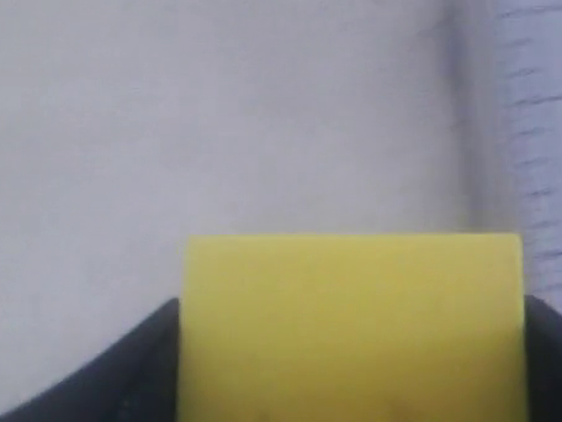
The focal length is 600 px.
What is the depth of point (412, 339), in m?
0.114
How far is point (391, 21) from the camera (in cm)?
24.9
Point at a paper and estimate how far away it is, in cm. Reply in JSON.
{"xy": [351, 393], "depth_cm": 11.1}
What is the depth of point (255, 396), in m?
0.110
